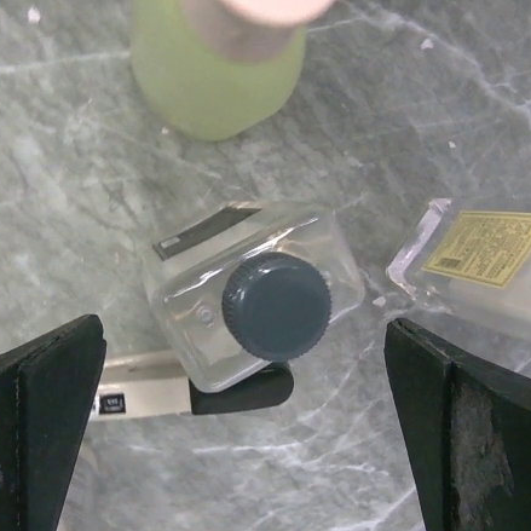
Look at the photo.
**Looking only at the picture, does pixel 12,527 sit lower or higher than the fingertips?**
In the picture, pixel 12,527 appears lower than the fingertips.

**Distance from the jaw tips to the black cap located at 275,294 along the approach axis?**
Around 0.8 cm forward.

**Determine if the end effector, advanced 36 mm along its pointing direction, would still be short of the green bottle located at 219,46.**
Yes.

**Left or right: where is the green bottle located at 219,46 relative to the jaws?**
Pretty sure it's left.

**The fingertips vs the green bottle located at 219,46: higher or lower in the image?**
The fingertips are lower in the image.

